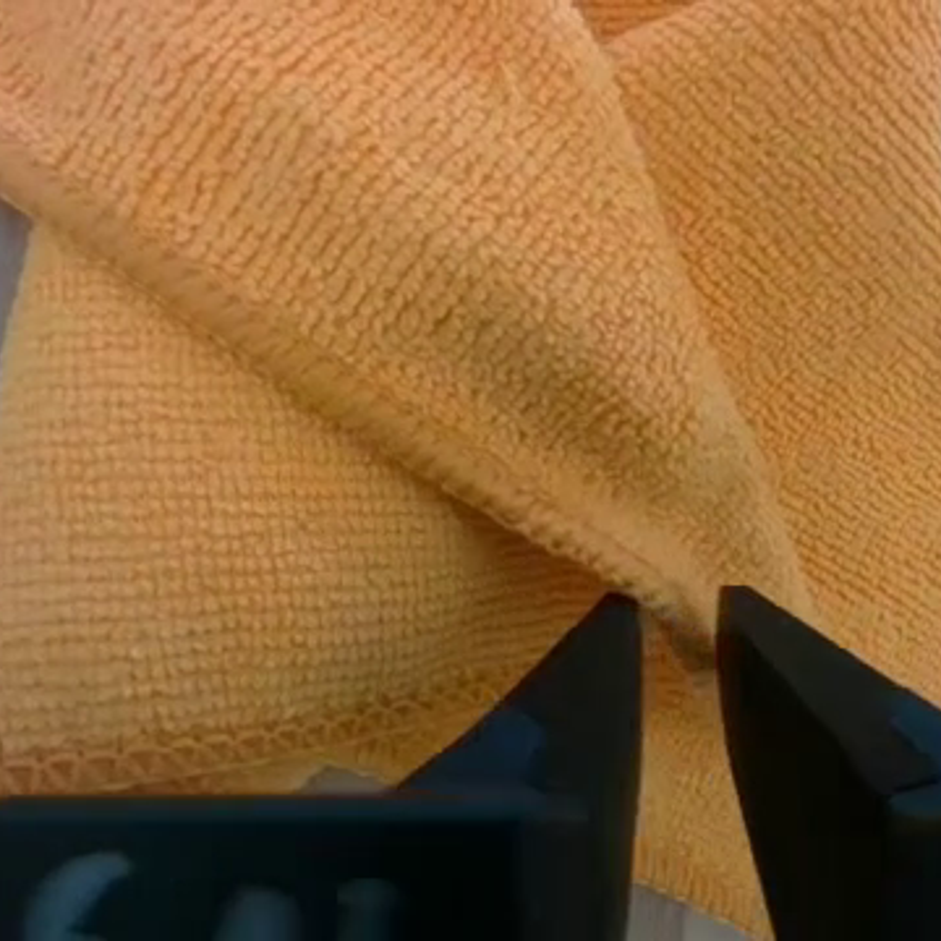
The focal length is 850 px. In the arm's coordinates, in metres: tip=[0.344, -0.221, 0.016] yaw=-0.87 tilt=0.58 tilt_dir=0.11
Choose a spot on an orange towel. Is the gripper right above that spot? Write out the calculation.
Orange towel: pixel (673, 581)
Going straight down, the gripper lands at: (674, 627)
Gap right in the image ≈ -0.002 m
Gap up in the image ≈ 0.006 m
Image right, in the arm's axes = (cos(yaw), sin(yaw)) = (cos(-0.87), sin(-0.87)) = (0.645, -0.764)
Image up, in the arm's axes = (-sin(yaw), cos(yaw)) = (0.764, 0.645)
Move = gap right × image right + gap up × image up = -0.002 × (0.645, -0.764) + 0.006 × (0.764, 0.645) = (0.003, 0.005) m
Goal = tip + move = (0.344, -0.221) + (0.003, 0.005) = (0.347, -0.216) m
Distance to move = √(0.003² + 0.005²) = 0.006 m
Lined up (within 0.02 m)? 0.006 < 0.02, so yes
